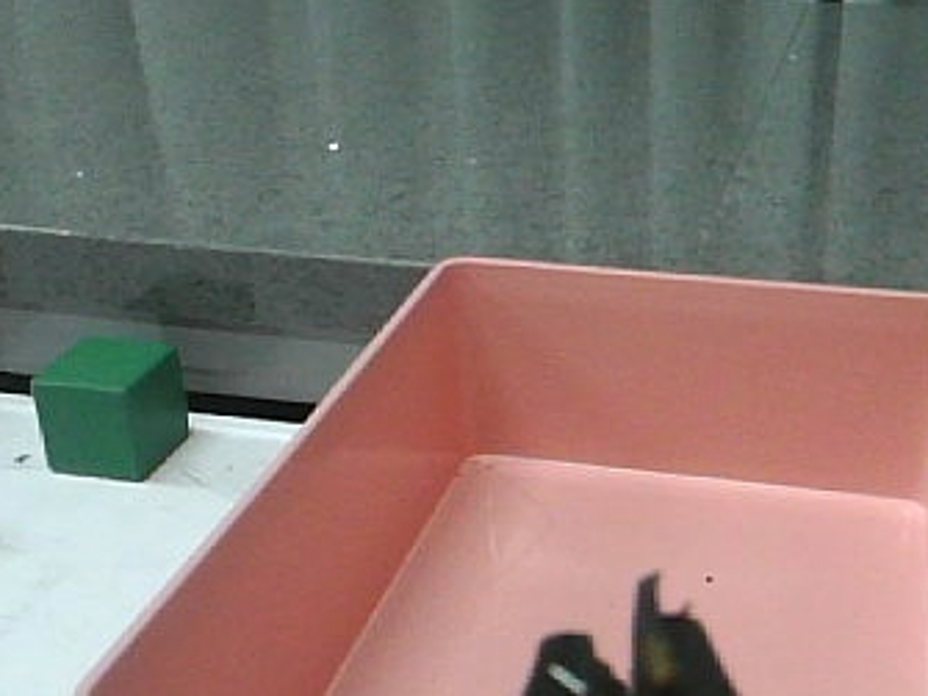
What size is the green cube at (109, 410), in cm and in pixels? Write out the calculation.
Physical span: about 6.5 cm
Opposite edges: (109, 339), (109, 475)
Span in the image = 475 - 339 = 136 px
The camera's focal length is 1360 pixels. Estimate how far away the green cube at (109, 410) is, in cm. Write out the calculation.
Depth = focal length * physical span / span in the image = 1360 * 6.5 / 136 = 65.0 cm
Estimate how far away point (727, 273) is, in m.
0.630
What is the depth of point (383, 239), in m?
0.663
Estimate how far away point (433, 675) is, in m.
0.509
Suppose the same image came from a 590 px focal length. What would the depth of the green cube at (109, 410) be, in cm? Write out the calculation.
Depth = focal length * physical span / span in the image = 590 * 6.5 / 136 = 28.2 cm
